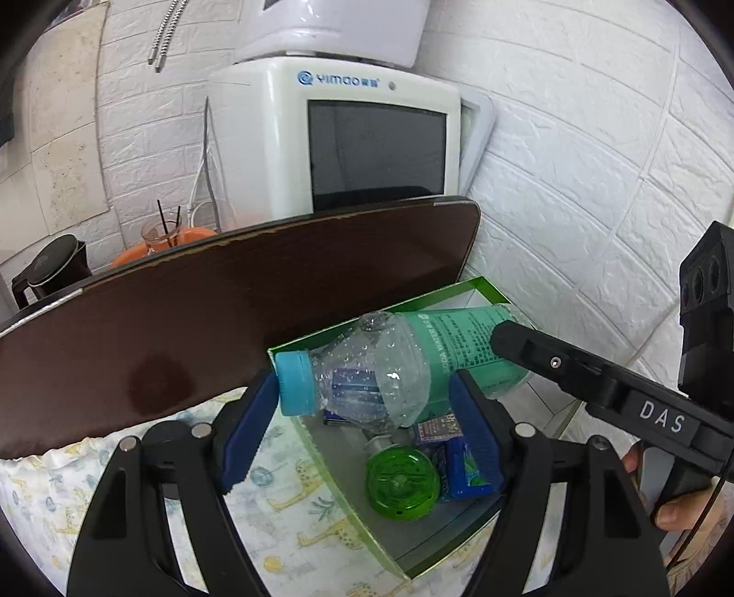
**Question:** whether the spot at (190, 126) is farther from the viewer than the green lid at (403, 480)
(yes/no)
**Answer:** yes

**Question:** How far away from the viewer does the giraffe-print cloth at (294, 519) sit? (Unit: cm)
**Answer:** 17.6 cm

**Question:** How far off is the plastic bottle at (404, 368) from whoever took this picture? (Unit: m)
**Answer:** 0.115 m

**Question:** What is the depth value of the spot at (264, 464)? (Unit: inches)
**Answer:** 8.1 in

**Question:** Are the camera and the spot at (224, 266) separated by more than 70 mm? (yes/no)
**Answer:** yes

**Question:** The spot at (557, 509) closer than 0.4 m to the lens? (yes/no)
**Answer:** yes

